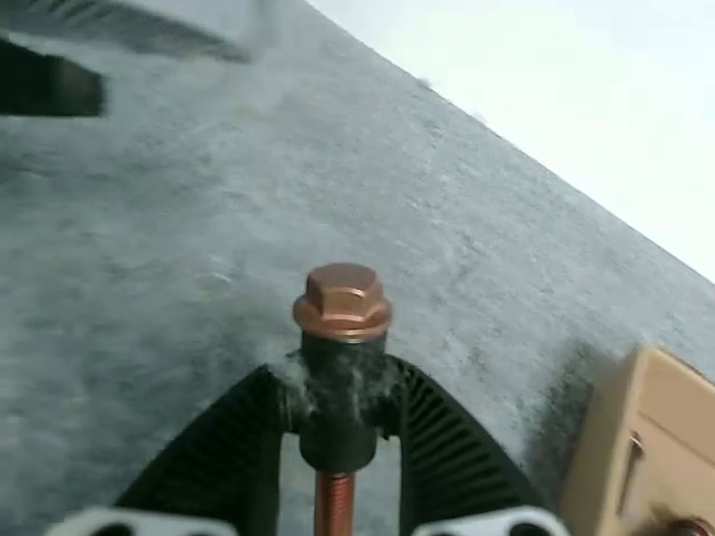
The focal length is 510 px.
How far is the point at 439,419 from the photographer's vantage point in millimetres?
103

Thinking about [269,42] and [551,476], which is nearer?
[551,476]

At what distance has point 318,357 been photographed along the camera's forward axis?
4.33 inches

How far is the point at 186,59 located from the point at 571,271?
308 mm

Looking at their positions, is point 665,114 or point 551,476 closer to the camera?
point 551,476

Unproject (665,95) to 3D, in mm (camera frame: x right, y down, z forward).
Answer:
(228, -128, 376)

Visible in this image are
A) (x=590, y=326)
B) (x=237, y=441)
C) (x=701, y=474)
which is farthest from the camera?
(x=590, y=326)

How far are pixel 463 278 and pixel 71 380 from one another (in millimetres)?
206

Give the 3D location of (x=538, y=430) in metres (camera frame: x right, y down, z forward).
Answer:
(0.088, 0.079, 0.247)

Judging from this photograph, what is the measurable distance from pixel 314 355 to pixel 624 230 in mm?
382

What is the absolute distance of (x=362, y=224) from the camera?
309 mm

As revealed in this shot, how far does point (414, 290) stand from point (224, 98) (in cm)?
18.9

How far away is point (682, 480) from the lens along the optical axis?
0.835 feet

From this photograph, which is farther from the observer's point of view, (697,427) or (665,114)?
(665,114)

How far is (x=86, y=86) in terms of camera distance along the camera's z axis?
0.14 m

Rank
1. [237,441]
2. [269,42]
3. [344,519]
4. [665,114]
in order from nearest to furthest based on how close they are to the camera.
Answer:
[237,441] → [344,519] → [665,114] → [269,42]

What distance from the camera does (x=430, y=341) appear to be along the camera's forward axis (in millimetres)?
263

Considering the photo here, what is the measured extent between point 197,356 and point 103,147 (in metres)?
0.14

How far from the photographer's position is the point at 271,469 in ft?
0.31

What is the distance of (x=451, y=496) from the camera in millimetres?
84

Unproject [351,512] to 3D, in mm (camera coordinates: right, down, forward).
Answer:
(-1, 59, 124)

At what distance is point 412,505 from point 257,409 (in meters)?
0.04

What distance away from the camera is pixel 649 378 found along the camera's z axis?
0.26 metres
